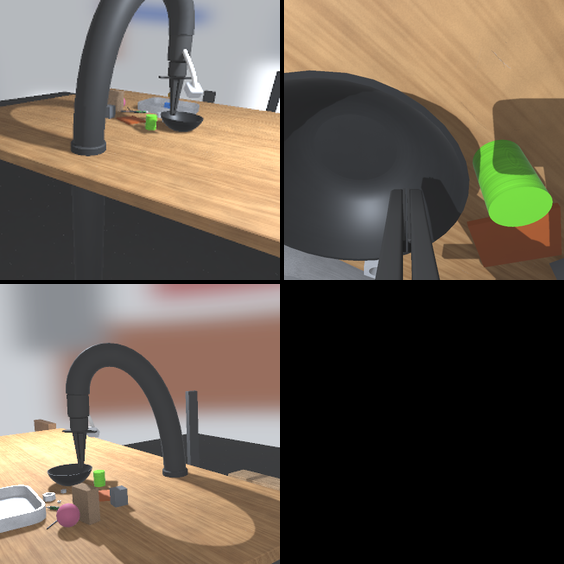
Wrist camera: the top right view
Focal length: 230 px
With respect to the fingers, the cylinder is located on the right.
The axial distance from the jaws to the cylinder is 0.7 centimeters.
